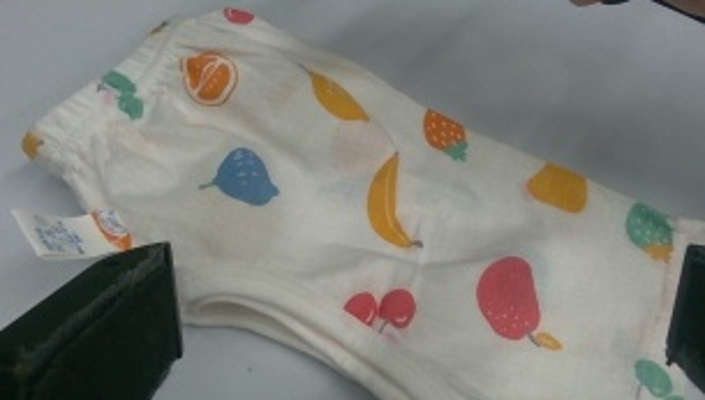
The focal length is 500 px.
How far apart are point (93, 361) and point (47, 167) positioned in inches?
6.59

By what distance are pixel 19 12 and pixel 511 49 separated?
28.1 centimetres

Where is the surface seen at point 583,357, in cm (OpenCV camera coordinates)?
(9.4, 6.4, 19.5)

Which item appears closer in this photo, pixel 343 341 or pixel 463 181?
pixel 343 341

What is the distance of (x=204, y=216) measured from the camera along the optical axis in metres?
0.195

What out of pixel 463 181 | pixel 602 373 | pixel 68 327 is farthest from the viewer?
pixel 463 181

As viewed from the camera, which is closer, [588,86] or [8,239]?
[8,239]

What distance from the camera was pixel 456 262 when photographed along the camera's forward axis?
0.213 m

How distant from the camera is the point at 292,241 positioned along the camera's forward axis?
8.20 inches

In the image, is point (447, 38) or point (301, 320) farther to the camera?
point (447, 38)

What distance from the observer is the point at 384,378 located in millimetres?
179

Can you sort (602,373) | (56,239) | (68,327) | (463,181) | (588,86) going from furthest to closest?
(588,86) → (463,181) → (602,373) → (56,239) → (68,327)

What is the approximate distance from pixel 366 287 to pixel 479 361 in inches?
2.04

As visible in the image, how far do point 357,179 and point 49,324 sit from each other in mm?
179

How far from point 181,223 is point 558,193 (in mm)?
176

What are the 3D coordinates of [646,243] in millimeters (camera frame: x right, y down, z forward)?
(142, 21, 233)

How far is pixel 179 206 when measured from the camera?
0.196 m

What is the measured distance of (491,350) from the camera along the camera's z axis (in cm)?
19.1

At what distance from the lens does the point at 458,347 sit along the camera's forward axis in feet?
0.618

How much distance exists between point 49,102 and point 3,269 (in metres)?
0.091

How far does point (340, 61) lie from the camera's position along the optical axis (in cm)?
25.5

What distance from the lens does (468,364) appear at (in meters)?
0.184

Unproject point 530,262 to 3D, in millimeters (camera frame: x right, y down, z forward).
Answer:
(80, 28, 220)
